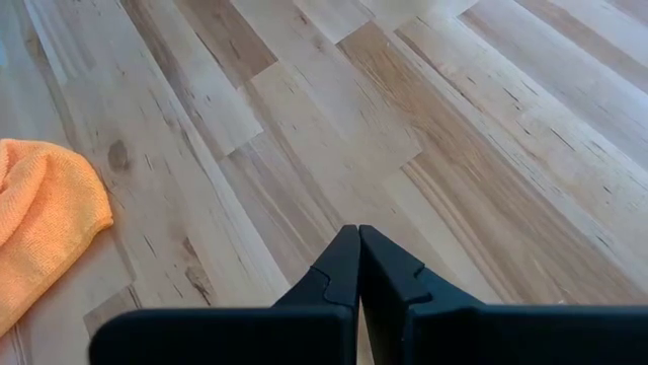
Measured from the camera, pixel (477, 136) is 23 centimetres away.
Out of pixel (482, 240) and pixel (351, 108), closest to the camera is pixel (482, 240).
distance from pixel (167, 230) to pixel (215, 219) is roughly 4 centimetres
